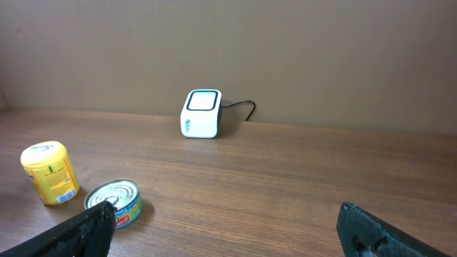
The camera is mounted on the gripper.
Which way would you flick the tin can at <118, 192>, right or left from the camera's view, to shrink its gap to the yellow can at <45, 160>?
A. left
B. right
A. left
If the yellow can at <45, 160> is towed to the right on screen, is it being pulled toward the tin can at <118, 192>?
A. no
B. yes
B. yes
